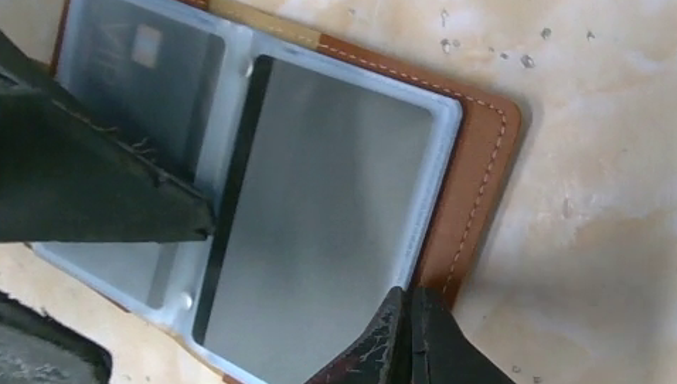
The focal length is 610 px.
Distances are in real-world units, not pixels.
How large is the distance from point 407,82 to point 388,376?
0.278 ft

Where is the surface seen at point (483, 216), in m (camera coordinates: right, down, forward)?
(0.035, 0.006, 0.145)

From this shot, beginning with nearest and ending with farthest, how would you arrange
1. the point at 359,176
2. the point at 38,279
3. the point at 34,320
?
the point at 34,320 → the point at 359,176 → the point at 38,279

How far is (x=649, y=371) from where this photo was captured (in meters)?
0.13

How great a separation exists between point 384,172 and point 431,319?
51mm

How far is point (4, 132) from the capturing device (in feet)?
0.58

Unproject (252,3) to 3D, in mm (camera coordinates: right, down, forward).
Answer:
(-23, -54, 182)

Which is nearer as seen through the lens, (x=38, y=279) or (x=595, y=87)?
(x=595, y=87)

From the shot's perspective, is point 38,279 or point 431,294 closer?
point 431,294

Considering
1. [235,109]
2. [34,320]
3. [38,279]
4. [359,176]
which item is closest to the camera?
[34,320]

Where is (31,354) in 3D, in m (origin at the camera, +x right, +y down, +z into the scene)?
(-0.056, 0.030, 0.122)

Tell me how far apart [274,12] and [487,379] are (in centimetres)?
12.7

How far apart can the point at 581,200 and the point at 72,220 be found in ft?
0.46

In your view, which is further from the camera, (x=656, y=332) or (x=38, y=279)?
(x=38, y=279)

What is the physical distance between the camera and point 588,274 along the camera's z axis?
134 millimetres

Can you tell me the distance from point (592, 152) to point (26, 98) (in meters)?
0.14

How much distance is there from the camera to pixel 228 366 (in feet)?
0.61

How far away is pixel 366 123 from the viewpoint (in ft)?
0.52

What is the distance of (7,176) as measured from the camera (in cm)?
18.4

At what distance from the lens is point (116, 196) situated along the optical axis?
0.18 m

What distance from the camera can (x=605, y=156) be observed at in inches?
5.16

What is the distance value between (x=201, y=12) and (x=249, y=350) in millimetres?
99

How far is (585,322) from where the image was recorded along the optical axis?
0.14 metres
